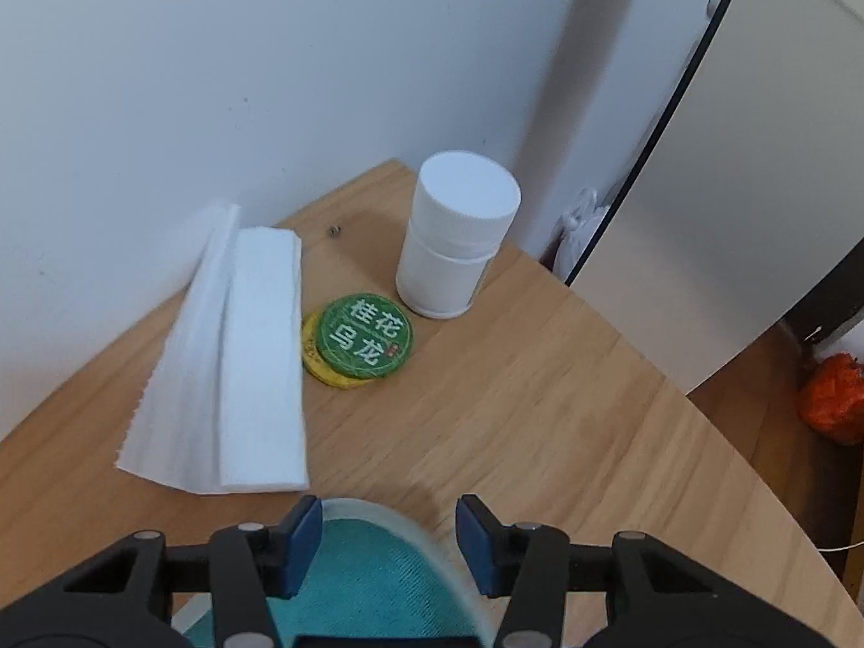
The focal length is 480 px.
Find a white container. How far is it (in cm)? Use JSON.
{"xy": [465, 195], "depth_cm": 15.6}
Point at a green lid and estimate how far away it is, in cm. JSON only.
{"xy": [366, 336], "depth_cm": 19.1}
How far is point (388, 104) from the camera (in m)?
0.216
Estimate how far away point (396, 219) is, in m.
0.236
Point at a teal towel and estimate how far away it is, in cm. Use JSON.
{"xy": [380, 578], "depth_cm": 16.3}
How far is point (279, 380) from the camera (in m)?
0.183
